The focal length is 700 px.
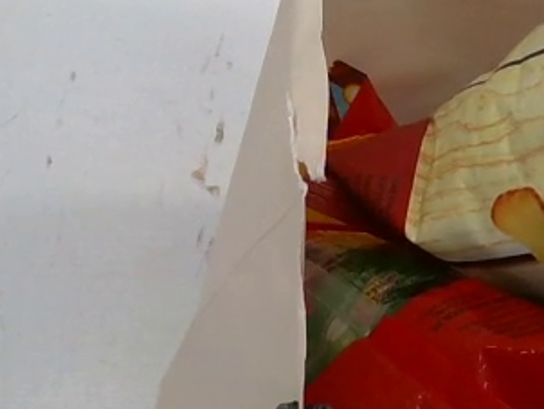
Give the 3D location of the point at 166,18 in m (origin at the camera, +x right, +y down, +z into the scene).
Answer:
(-0.070, -0.124, 0.506)

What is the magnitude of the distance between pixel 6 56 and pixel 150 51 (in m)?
0.091

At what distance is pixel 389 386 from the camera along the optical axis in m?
0.154

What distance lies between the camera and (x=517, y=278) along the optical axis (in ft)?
0.517

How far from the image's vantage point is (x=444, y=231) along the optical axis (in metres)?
0.167

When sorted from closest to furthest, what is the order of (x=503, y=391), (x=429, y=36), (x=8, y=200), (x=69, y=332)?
1. (x=503, y=391)
2. (x=429, y=36)
3. (x=69, y=332)
4. (x=8, y=200)

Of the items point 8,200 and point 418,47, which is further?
point 8,200

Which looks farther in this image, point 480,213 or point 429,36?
point 429,36

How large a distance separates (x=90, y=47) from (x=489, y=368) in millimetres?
410

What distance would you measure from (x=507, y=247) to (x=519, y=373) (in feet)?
0.097

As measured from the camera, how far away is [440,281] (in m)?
0.170

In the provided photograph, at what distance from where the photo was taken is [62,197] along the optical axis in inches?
17.70

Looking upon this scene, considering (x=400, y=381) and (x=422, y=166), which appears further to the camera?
(x=422, y=166)

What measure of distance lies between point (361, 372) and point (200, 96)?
0.347 meters

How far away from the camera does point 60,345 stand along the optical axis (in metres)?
0.412

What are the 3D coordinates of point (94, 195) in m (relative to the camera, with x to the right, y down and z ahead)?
(-0.108, -0.004, 0.451)

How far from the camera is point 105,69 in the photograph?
488 mm

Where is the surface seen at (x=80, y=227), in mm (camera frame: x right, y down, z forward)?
(-115, 15, 442)

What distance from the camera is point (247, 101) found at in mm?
483

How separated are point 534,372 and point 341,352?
0.047 metres

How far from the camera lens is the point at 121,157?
0.462 metres

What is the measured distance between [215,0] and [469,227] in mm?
390

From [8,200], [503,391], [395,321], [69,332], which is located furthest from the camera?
[8,200]
